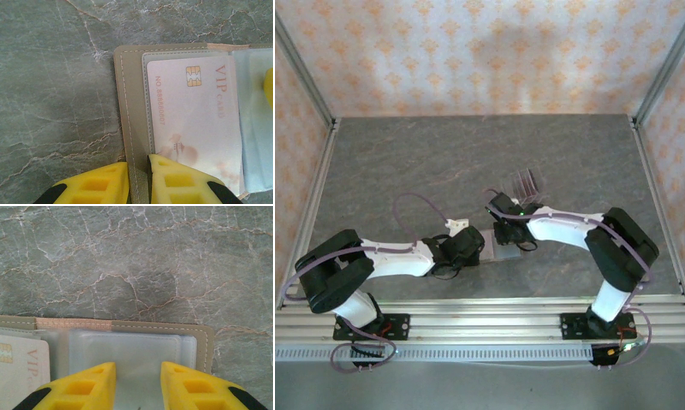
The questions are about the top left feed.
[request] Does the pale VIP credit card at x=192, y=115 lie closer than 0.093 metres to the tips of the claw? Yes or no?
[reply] yes
